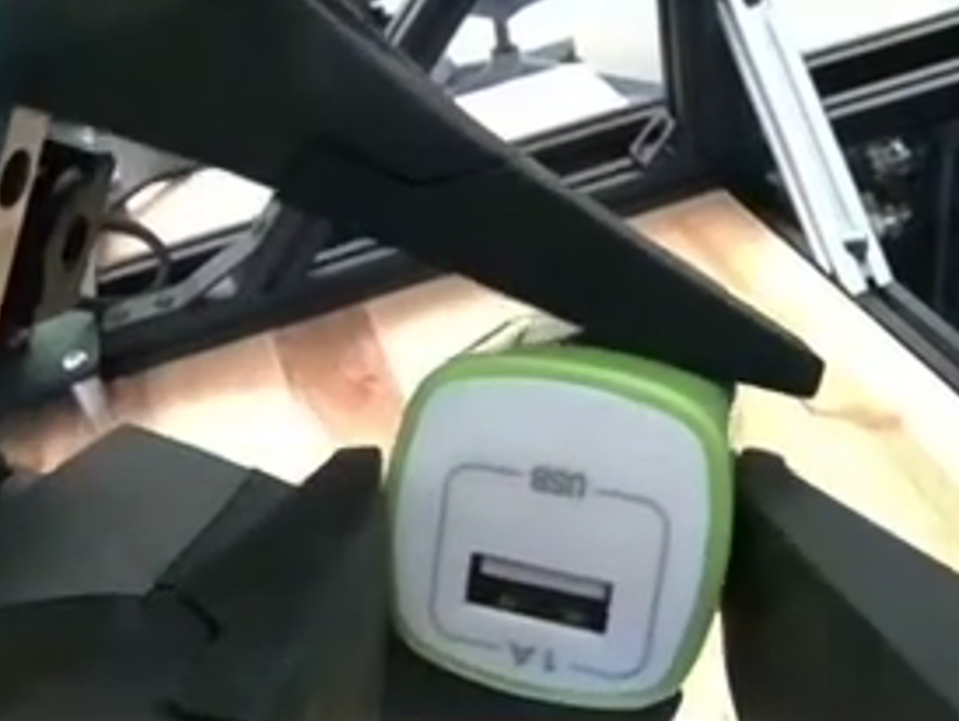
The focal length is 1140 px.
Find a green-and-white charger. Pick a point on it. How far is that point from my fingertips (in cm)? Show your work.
Where the fingertips would meet: at (559, 525), depth ~ 11.0 cm
Green-and-white charger: at (561, 495), depth ~ 9.1 cm
Ahead = object depth - fingertip depth = 9.1 - 11.0 = -1.9 cm
Right of the fingertips ~ -0.1 cm
Down from the fingertips ~ -0.6 cm
Total distance = sqrt(ahead**2 + right**2 + down**2) = sqrt((-1.9)**2 + (-0.1)**2 + (-0.6)**2) = 2.0 cm
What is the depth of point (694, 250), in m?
0.499
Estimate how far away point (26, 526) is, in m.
0.105
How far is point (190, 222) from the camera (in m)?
0.559
